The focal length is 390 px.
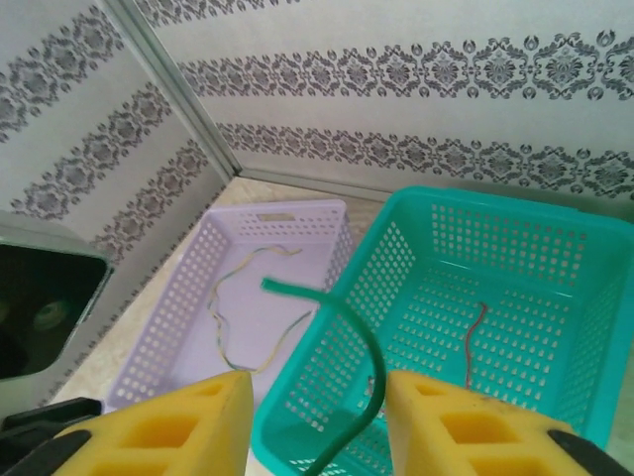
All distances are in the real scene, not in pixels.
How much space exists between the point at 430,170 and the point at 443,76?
0.512 feet

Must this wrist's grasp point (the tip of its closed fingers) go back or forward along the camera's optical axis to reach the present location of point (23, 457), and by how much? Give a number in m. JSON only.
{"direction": "forward", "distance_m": 0.017}

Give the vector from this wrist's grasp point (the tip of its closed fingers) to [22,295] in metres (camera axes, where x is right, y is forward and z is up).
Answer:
(-0.082, 0.012, 0.021)

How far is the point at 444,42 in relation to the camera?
0.421m

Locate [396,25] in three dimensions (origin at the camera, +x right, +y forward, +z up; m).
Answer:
(0.089, 0.434, 0.244)

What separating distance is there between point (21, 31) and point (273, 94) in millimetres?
365

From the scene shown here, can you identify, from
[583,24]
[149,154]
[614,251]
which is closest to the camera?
[583,24]

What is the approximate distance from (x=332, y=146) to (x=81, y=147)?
0.420 m

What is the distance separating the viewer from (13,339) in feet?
0.361

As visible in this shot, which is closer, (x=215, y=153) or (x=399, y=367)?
(x=399, y=367)

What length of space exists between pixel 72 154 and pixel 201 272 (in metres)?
0.290

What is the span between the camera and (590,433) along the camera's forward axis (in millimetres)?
277

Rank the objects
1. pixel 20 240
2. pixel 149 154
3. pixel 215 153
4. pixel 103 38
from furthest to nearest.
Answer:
pixel 215 153, pixel 149 154, pixel 103 38, pixel 20 240

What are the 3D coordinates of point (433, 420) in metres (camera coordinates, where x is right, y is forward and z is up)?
(0.020, 0.067, -0.031)

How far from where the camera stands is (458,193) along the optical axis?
45.5cm

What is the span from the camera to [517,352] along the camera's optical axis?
422 mm

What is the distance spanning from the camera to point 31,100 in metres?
0.576

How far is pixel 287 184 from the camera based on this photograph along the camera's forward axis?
780 millimetres

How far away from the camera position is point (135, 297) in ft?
2.570

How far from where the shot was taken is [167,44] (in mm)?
672

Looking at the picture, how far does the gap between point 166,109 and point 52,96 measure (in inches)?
7.71

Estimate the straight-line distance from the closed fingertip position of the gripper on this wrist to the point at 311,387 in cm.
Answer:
34.1

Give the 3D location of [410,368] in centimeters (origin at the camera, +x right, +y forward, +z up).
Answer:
(10.9, 45.3, -14.7)

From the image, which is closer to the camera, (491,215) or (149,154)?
(491,215)

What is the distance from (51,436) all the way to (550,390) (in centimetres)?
42.6

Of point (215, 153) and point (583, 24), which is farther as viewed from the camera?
point (215, 153)

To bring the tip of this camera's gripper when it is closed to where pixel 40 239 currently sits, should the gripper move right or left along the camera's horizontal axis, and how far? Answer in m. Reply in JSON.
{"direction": "left", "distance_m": 0.077}
